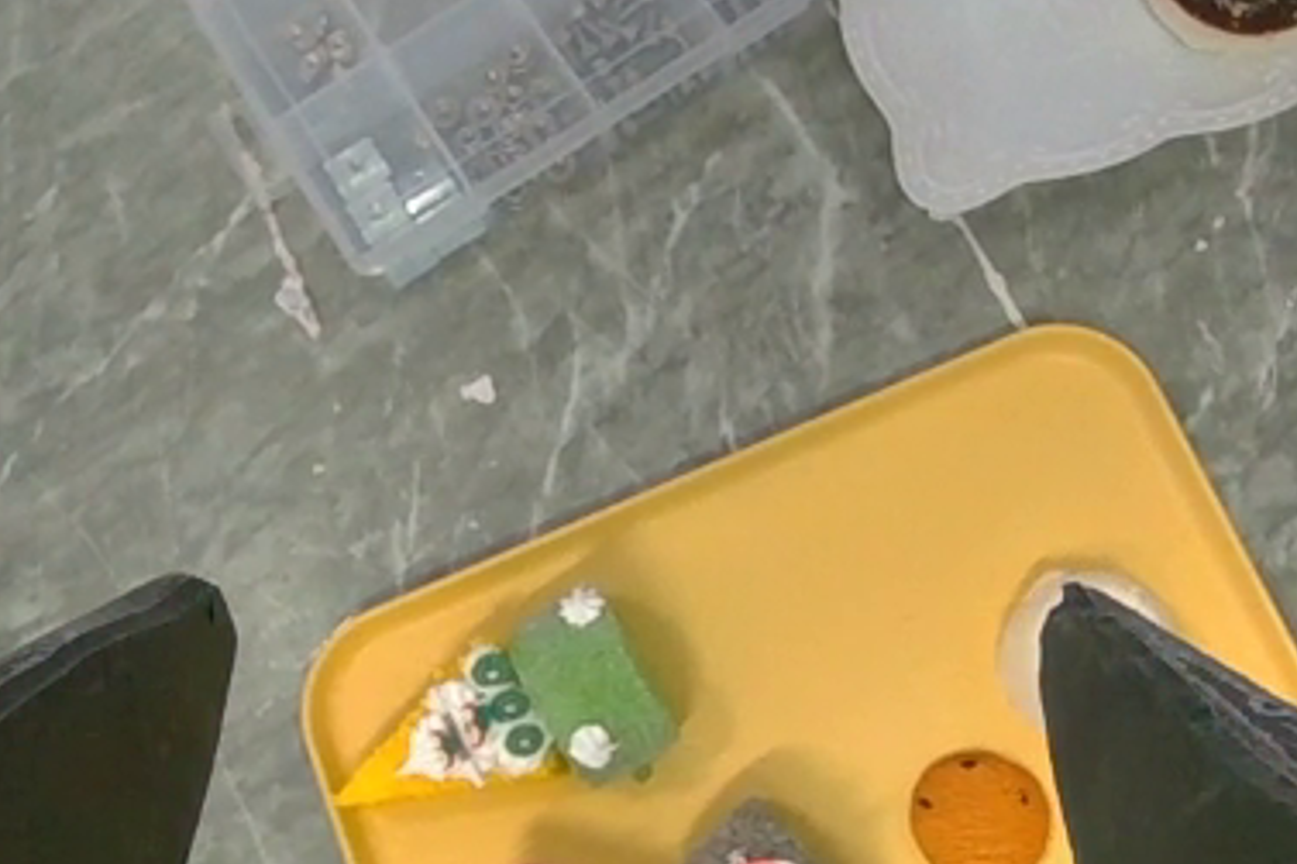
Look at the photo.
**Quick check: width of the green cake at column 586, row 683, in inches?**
1.4

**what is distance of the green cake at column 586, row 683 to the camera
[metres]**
0.458

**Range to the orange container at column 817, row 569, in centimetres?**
50.3

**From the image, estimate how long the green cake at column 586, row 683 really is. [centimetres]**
5.9

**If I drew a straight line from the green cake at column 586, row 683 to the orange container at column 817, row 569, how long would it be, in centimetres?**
9.3

